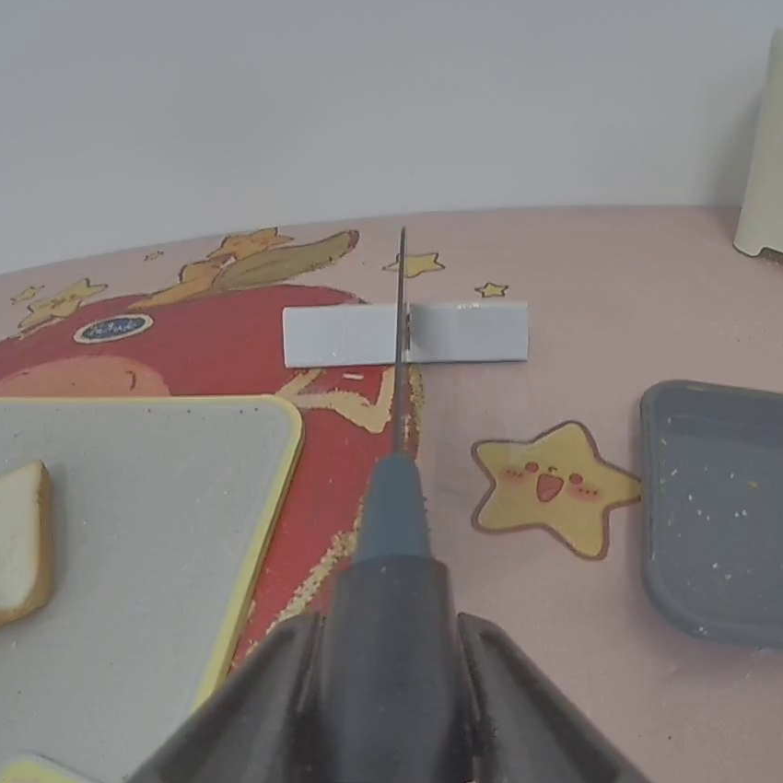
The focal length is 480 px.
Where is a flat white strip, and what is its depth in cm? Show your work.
Pixel: (468, 333)
Edge pixels: (283, 337), (528, 330)
Span in pixels = √((528 − 283)² + (337 − 330)²) = 245 px
Real span ≈ 11.1 cm
Depth = focal length × real span / span in pixels = 480 × 11.1 / 245 = 21.7 cm
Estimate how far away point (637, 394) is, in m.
0.185
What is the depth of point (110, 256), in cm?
41.7
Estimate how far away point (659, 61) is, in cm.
29.0
